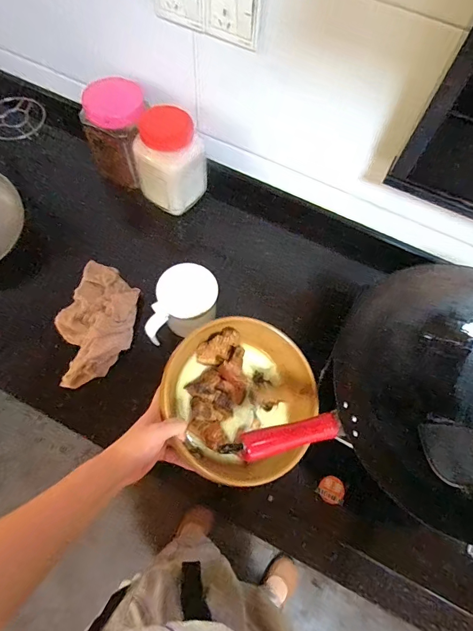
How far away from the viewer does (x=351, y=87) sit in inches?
23.80

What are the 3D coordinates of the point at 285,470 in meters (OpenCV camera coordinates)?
(0.066, 0.207, 0.524)

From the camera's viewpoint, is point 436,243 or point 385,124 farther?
point 436,243

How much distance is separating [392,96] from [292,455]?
54.9cm

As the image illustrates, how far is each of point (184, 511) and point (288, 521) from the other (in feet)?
1.124

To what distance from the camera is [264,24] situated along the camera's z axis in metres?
0.546

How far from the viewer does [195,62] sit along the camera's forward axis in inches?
25.25

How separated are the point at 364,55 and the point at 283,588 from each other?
4.476 feet

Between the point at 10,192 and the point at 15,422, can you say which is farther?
the point at 15,422

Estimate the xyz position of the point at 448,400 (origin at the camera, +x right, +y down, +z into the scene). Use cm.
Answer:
(33.8, 13.5, 62.2)

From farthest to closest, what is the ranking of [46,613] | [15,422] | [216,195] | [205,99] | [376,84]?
[15,422] > [46,613] > [216,195] > [205,99] > [376,84]

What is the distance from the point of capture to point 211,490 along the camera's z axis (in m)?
1.294

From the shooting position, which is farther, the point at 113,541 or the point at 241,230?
the point at 113,541

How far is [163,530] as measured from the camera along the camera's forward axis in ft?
4.047

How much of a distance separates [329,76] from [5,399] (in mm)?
1516

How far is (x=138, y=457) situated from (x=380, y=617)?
1.215 m

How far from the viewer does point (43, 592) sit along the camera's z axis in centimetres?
108.2

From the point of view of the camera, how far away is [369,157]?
0.680m

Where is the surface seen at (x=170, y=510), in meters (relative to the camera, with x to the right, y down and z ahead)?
(-0.213, 0.630, 1.258)

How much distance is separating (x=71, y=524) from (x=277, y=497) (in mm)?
1014

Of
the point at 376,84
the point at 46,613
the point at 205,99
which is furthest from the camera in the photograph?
the point at 46,613

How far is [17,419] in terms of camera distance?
4.934 feet

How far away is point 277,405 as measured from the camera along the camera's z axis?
0.605m
